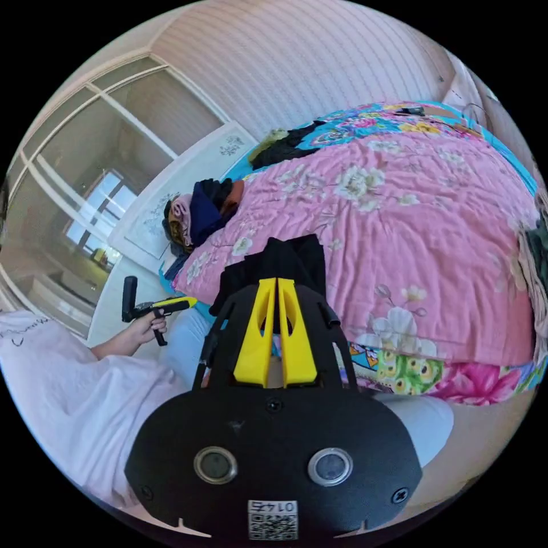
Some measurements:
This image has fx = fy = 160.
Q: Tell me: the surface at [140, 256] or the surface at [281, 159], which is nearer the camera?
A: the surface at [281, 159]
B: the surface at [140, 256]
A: A
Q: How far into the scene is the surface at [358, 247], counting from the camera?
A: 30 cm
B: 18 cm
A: A
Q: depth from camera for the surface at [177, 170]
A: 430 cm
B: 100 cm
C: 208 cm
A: B
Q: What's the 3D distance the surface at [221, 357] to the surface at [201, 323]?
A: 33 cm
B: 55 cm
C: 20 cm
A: B
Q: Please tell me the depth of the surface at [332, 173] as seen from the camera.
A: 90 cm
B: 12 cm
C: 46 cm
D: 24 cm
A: C
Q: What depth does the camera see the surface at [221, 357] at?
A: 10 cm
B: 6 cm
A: B
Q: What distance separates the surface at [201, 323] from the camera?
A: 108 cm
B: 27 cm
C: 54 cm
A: C
